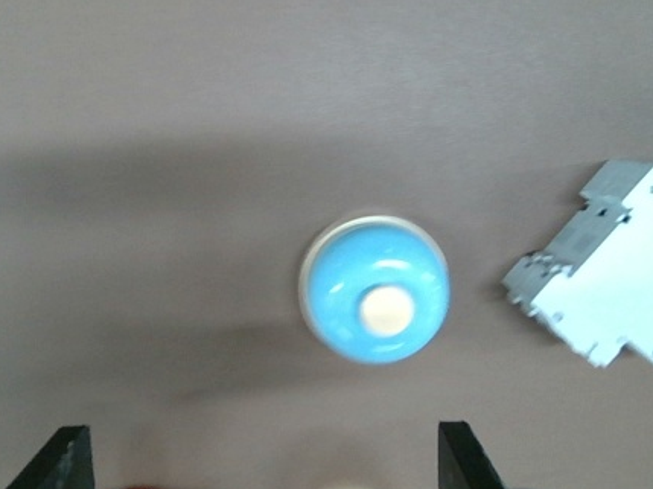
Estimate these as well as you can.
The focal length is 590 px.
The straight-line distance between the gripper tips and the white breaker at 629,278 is 15.9 cm.
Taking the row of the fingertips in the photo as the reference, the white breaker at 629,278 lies above it.
